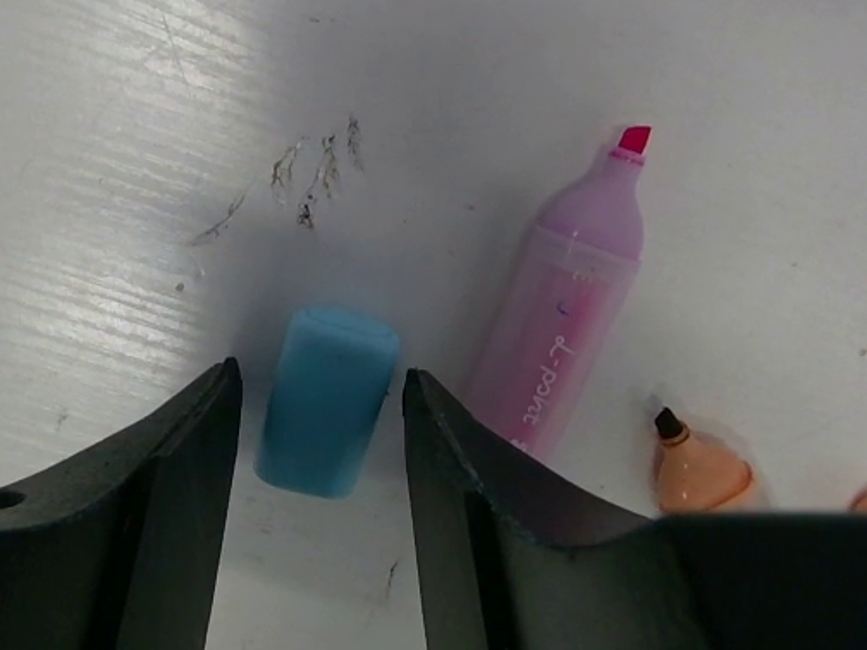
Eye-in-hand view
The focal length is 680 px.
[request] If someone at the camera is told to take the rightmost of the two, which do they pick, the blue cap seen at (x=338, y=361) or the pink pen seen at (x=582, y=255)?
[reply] the pink pen
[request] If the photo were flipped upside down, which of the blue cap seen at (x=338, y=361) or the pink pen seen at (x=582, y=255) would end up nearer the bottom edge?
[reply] the pink pen
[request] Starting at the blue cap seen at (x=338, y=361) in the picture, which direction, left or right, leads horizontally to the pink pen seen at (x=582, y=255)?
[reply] right
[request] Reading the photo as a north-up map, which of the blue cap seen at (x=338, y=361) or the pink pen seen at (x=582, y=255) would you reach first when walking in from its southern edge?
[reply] the blue cap
